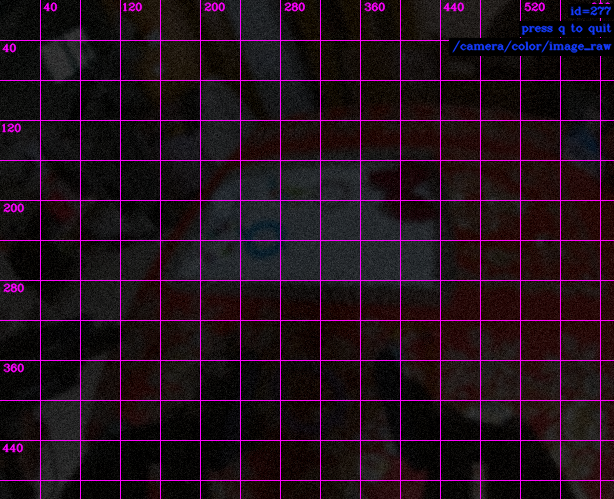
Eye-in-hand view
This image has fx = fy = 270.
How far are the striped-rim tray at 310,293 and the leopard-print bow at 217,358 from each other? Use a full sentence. The striped-rim tray at 310,293 and the leopard-print bow at 217,358 are 10.2 centimeters apart.
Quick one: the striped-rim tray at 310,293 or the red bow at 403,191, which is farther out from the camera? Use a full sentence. Looking at the red bow at 403,191 and the striped-rim tray at 310,293, the one further back is the red bow.
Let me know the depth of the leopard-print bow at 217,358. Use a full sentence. In camera coordinates, the leopard-print bow at 217,358 has a depth of 20.6 centimeters.
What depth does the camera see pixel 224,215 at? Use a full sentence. Relative to the camera, pixel 224,215 sits at a depth of 37.4 centimeters.
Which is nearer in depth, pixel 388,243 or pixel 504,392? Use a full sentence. The nearer to the camera, of pixel 388,243 and pixel 504,392, is pixel 504,392.
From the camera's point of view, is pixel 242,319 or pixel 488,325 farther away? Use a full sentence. Ranking pixel 488,325 and pixel 242,319 by depth, the farther comes out as pixel 242,319.
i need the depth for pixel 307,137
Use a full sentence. By my estimate, pixel 307,137 is 54.4 centimeters from the camera.
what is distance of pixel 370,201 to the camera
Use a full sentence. The z-distance from the camera to pixel 370,201 is 34.4 centimeters.
